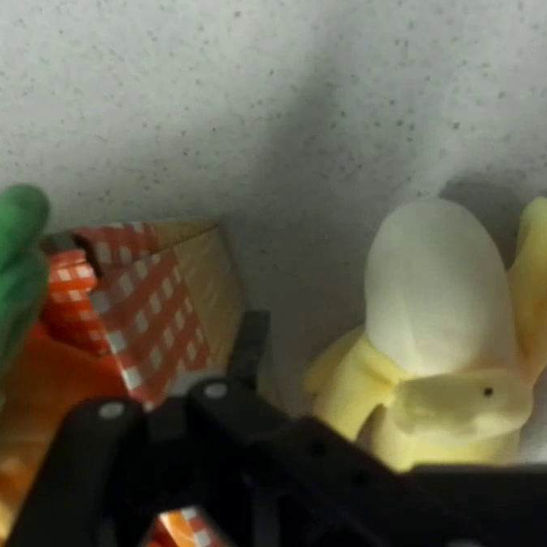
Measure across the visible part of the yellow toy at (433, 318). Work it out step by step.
Physical size ≈ 6.2 cm
Edge pixels: (365, 291), (546, 362)
Size in the image = √((546 − 365)² + (362 − 291)²) = 194 px
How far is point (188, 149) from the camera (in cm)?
23.3
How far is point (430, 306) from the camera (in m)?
0.169
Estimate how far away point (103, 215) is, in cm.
25.9
